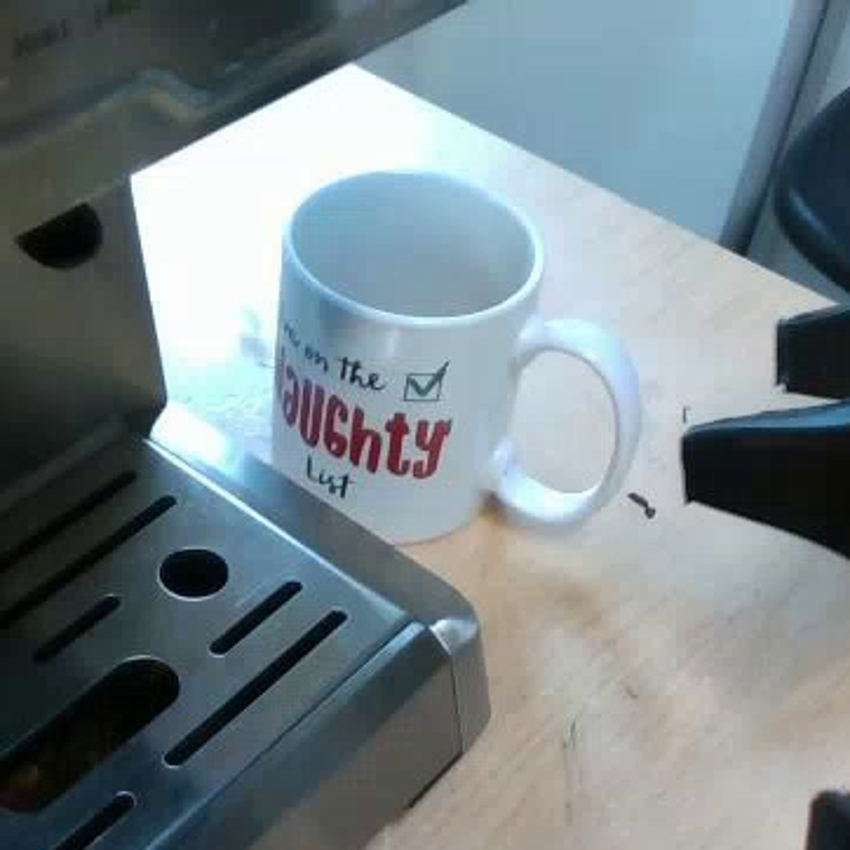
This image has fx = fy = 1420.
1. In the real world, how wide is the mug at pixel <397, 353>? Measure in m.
roughly 0.108 m
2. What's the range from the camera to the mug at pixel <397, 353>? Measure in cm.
It's roughly 41.2 cm from the lens.
